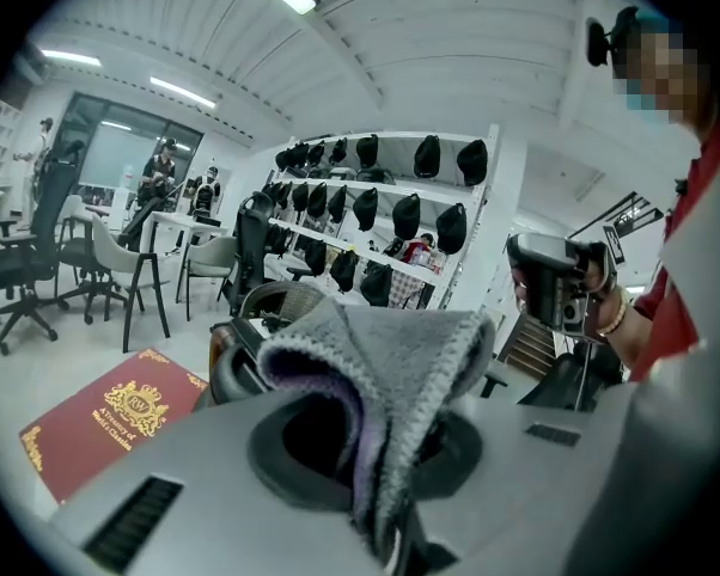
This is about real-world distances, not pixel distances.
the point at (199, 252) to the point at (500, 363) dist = 412.7 centimetres
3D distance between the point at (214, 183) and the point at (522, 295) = 380.1 centimetres
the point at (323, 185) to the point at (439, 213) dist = 85.9 centimetres
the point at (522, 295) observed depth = 18.5 centimetres
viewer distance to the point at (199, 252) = 109.5 centimetres
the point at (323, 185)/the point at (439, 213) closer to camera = the point at (439, 213)
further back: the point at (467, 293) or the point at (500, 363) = the point at (500, 363)
